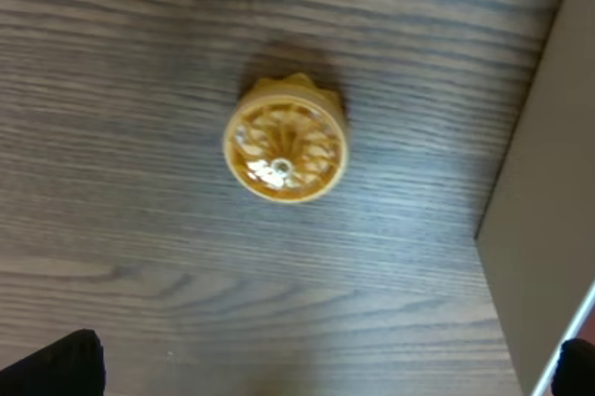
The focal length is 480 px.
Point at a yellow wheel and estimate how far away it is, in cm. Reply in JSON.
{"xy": [287, 130], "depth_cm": 19.0}
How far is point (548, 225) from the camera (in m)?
0.17
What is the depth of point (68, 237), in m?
0.26
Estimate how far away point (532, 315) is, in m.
0.17
